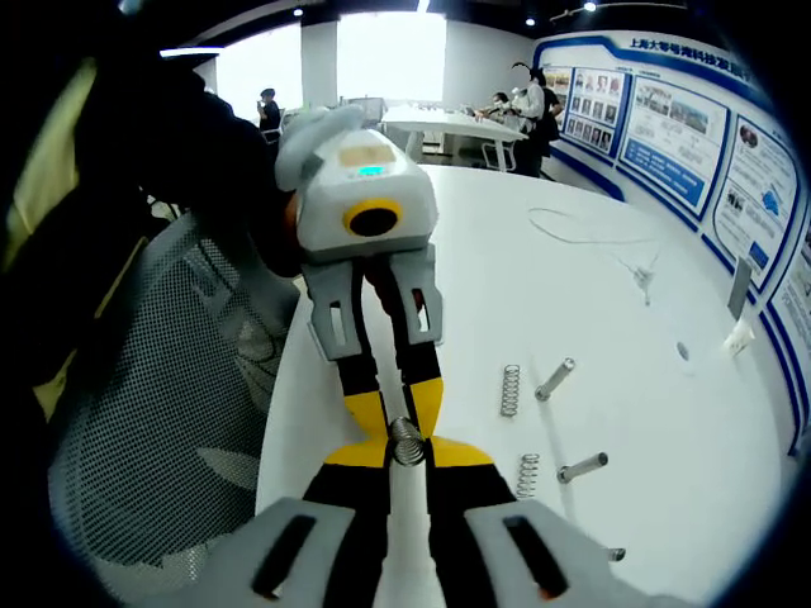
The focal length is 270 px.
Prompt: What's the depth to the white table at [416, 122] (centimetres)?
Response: ~164.4 cm

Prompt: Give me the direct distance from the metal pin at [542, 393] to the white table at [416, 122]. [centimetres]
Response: ~207.9 cm

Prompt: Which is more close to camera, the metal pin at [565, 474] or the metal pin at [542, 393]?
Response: the metal pin at [565, 474]

